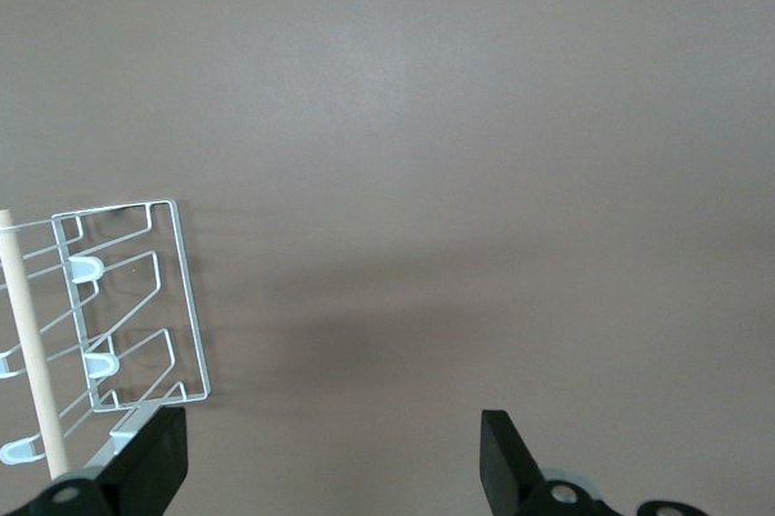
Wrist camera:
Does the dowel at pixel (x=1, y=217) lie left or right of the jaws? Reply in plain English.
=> To reach the dowel at pixel (x=1, y=217), the hand has to go left.
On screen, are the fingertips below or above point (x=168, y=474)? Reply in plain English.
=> The fingertips appear above point (x=168, y=474) in the picture.
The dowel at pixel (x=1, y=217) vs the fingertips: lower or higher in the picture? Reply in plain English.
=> The dowel at pixel (x=1, y=217) is higher in the picture.
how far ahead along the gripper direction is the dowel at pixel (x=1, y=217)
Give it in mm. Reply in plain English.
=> Measured along the approach axis, the fingertips are short of the dowel at pixel (x=1, y=217) by 205 mm.
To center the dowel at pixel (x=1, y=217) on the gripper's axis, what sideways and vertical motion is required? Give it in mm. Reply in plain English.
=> The sideways and vertical offset from the gripper's axis to the dowel at pixel (x=1, y=217) is 260 mm left and 53 mm up.
